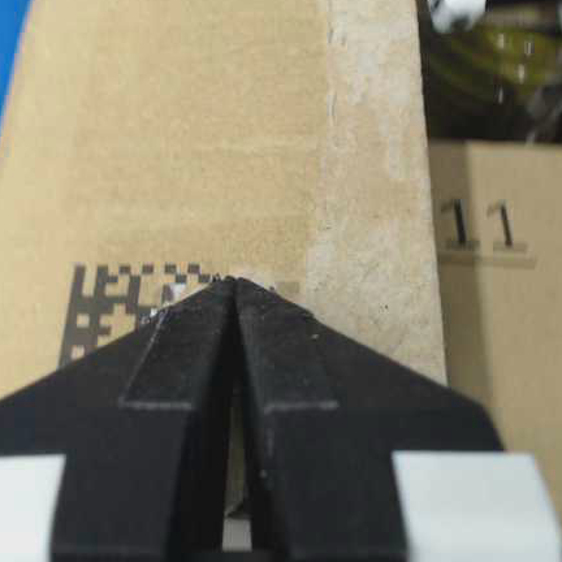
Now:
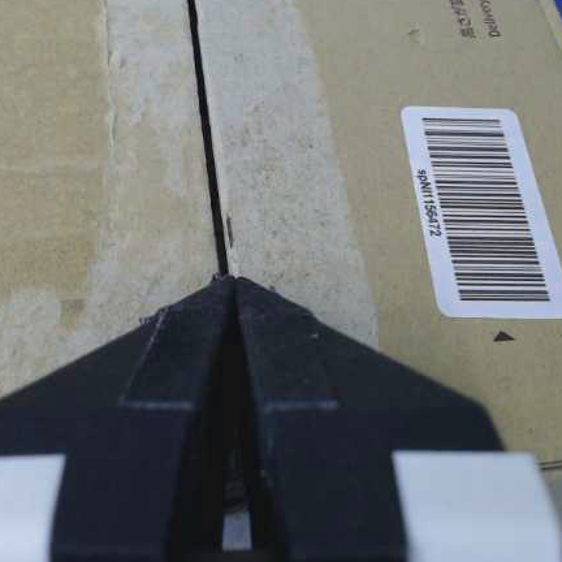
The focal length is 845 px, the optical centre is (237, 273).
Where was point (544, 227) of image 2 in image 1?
out of view
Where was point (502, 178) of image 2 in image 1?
out of view
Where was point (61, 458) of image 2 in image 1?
on the gripper
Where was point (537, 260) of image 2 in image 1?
out of view
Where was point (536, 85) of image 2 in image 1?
out of view
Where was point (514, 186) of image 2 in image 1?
out of view
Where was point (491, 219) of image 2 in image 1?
out of view
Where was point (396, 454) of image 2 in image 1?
on the gripper
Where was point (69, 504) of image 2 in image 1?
on the gripper
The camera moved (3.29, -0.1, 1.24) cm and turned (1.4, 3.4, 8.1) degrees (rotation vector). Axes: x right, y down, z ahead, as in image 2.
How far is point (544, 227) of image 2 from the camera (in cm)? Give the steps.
Match in image 1: out of view, so can't triangulate
Estimated depth ≈ 18.2 cm
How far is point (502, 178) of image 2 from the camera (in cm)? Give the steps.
Match in image 1: out of view, so can't triangulate
Estimated depth ≈ 18.8 cm
